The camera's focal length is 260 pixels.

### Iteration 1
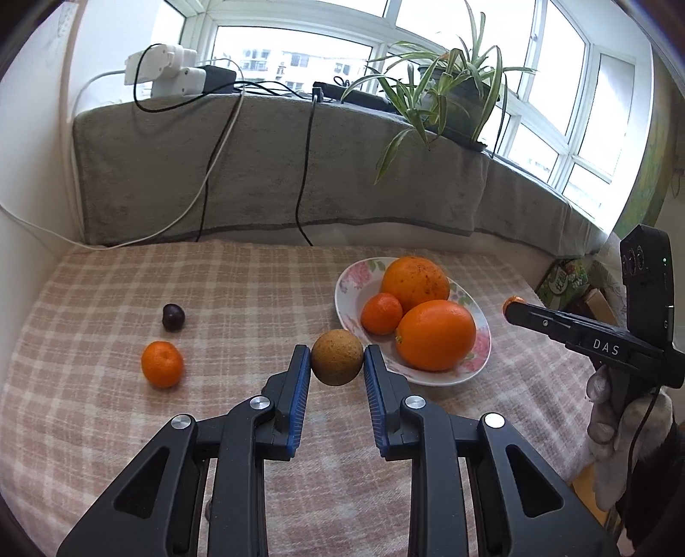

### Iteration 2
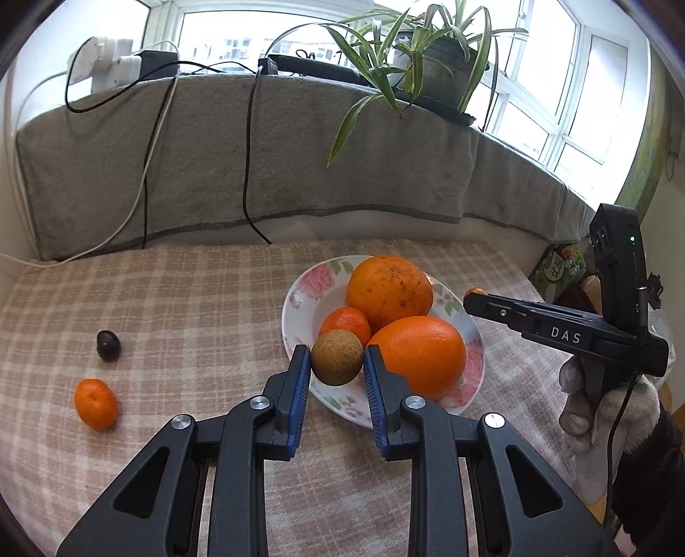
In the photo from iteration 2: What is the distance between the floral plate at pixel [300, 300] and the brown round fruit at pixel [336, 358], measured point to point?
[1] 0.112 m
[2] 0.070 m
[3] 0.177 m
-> 1
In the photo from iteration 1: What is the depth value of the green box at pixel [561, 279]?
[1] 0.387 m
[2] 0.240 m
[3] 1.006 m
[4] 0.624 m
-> 4
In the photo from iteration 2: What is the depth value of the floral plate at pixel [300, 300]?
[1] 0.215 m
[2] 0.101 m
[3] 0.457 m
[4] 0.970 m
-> 1
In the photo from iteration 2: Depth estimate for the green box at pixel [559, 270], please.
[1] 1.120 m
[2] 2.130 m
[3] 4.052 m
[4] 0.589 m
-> 4
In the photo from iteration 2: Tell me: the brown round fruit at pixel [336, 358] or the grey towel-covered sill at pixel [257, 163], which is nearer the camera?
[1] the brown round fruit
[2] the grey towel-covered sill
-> 1
